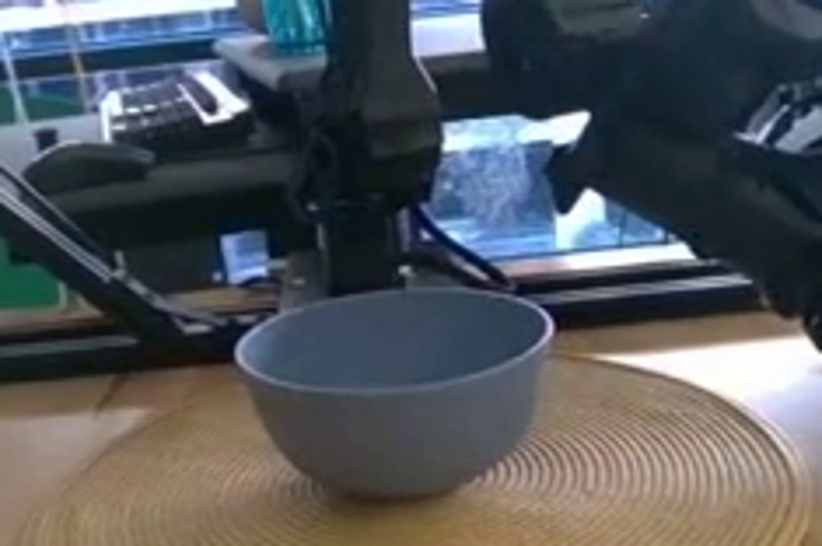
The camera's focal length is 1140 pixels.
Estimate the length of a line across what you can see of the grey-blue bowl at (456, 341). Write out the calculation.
Actual size ≈ 12.3 cm
Opposite edges: (253, 405), (535, 385)
Size in pixels = √((535 − 253)² + (405 − 385)²) = 283 px
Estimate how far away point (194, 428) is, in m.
0.636
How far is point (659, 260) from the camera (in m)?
0.809
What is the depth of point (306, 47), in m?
1.248
